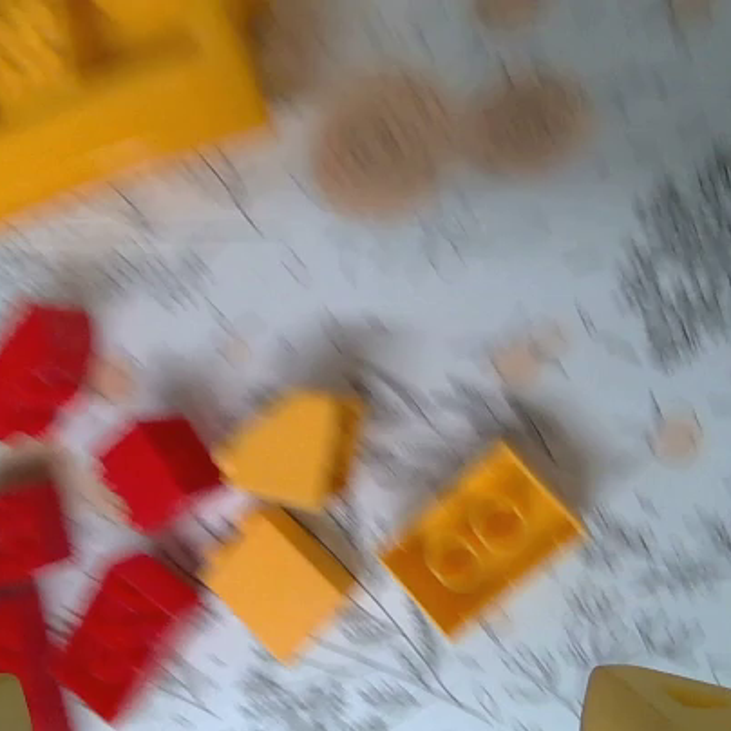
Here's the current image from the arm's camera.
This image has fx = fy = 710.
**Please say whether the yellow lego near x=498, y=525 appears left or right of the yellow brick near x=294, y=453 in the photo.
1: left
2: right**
2

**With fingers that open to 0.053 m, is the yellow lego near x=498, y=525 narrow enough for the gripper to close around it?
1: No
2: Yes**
2

